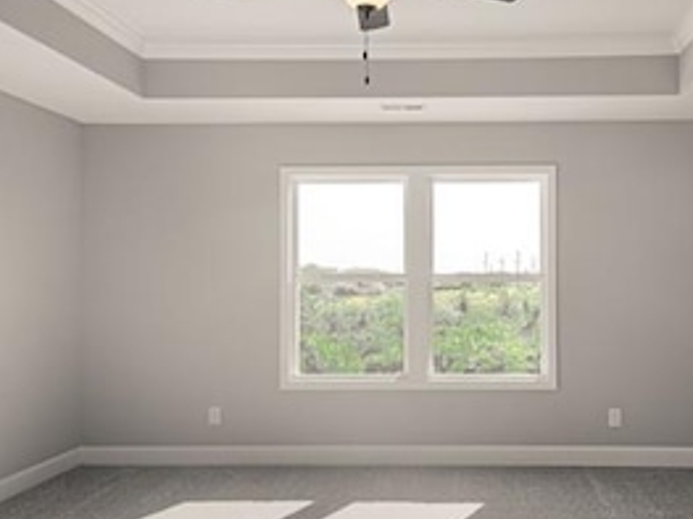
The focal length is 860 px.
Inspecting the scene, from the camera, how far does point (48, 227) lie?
18.1ft

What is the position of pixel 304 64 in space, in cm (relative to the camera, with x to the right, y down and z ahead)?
(-23, -114, 514)

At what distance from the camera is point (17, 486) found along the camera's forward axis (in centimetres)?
513

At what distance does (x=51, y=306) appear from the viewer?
5559 mm

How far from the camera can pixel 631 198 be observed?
5500 mm

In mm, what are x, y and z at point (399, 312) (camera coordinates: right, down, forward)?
(371, 362, 5852)

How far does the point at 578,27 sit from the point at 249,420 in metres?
3.22

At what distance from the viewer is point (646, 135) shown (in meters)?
5.50

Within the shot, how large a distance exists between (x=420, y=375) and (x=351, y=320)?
1.96 feet

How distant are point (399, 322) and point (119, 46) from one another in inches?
96.8

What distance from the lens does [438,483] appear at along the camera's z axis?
16.8 feet

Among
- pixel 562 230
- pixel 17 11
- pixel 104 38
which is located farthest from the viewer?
pixel 562 230

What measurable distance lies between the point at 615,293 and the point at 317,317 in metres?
2.00

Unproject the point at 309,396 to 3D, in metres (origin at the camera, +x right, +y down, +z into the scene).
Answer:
(-0.23, 0.91, 5.77)

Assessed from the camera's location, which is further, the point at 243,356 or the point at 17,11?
the point at 243,356

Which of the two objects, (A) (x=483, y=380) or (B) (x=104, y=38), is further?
(A) (x=483, y=380)

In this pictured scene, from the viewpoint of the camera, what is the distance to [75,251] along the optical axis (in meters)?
5.86

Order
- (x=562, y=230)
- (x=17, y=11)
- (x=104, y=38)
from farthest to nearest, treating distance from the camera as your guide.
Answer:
(x=562, y=230), (x=104, y=38), (x=17, y=11)

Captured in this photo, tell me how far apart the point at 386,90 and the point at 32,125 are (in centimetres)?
211

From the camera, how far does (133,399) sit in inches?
231

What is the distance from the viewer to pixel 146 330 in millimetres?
5859

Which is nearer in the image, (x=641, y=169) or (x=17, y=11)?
(x=17, y=11)

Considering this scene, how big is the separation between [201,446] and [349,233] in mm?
1724
